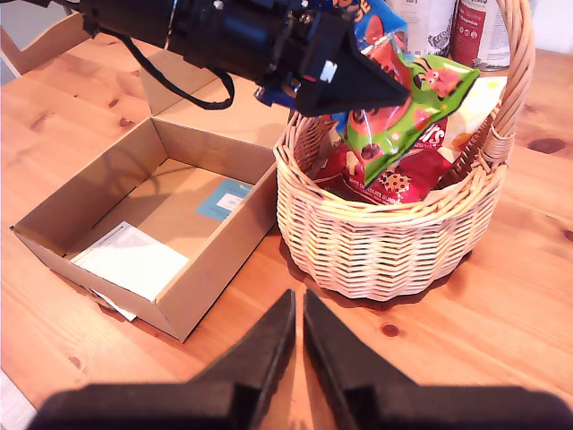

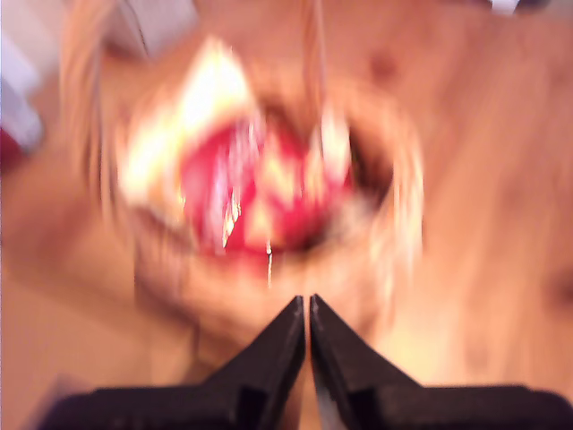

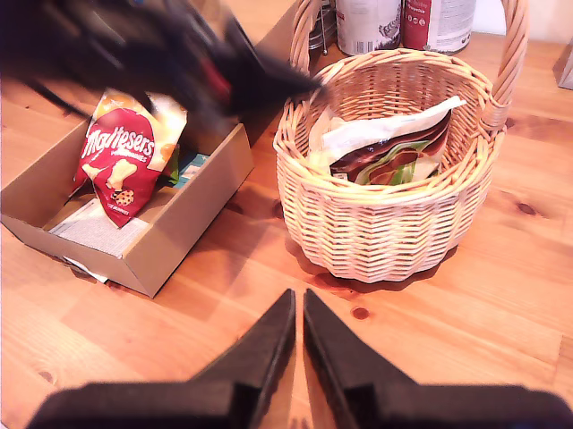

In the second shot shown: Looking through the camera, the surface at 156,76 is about 49 cm away.
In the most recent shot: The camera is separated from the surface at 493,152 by 29 cm.
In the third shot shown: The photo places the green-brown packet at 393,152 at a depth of 34 cm.
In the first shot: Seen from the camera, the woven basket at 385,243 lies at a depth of 30 cm.
